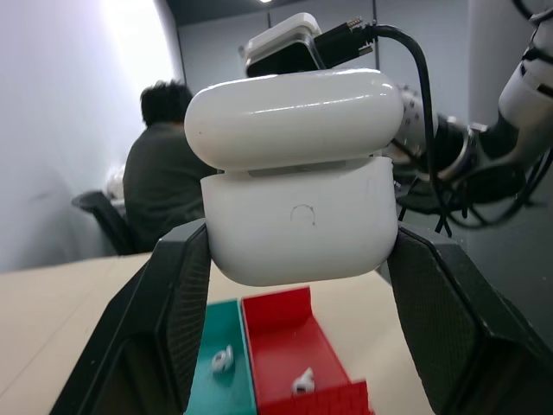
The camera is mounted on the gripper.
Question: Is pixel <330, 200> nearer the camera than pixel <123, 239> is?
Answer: Yes.

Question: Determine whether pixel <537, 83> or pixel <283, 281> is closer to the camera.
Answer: Pixel <283, 281>.

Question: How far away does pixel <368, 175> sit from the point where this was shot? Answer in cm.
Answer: Approx. 8.6 cm.

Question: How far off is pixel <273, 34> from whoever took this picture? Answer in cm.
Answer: Approx. 20.5 cm.

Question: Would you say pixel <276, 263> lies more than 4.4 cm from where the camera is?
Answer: Yes.

